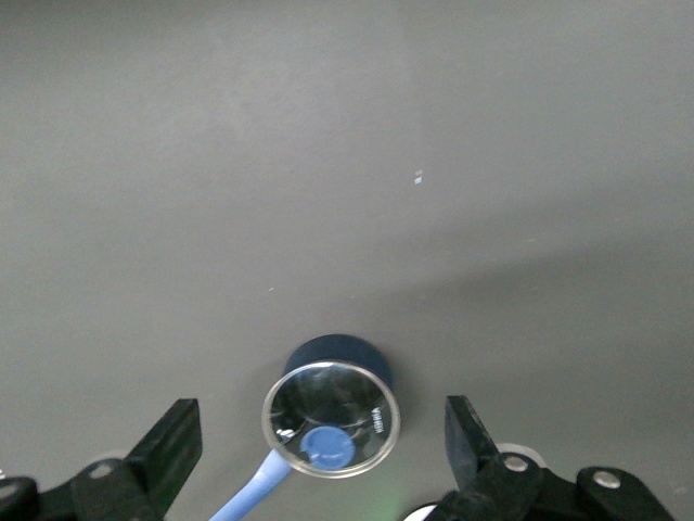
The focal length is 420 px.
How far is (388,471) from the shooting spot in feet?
2.112

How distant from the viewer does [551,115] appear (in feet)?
1.600

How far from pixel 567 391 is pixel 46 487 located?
83.3cm

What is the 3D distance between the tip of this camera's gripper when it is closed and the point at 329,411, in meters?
0.382

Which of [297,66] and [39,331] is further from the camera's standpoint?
[39,331]

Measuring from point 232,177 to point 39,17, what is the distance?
0.278 metres

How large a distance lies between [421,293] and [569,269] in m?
0.193

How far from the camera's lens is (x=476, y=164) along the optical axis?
508 mm

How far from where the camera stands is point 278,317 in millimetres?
578

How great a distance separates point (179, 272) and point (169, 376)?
0.163 metres

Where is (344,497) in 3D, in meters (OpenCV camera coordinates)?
(-0.010, 0.369, 0.662)

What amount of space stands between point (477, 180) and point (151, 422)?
58.9 cm

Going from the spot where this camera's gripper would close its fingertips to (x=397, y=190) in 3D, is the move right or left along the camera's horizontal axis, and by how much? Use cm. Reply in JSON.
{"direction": "right", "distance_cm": 6.8}

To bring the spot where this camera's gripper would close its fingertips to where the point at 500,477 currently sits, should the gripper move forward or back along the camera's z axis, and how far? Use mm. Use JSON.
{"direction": "back", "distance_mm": 64}

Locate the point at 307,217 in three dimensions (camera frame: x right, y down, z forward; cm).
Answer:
(-5.5, -6.0, 53.6)

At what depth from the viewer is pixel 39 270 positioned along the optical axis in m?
0.575

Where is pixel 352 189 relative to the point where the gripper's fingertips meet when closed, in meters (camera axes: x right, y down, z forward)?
(0.013, -0.156, 0.359)

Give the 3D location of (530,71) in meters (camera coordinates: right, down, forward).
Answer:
(0.205, -0.221, 0.475)

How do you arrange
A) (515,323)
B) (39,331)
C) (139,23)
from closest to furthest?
(139,23) → (515,323) → (39,331)

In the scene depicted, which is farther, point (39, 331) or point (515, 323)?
point (39, 331)

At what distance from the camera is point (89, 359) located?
2.007 ft

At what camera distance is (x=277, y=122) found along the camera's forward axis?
0.504m

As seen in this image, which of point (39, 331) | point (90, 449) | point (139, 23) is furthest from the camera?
point (90, 449)

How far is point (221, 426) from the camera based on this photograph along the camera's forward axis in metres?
0.634

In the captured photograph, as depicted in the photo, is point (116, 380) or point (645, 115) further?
point (116, 380)

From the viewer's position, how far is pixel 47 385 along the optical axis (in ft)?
2.060

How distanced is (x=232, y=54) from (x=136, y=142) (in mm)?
163
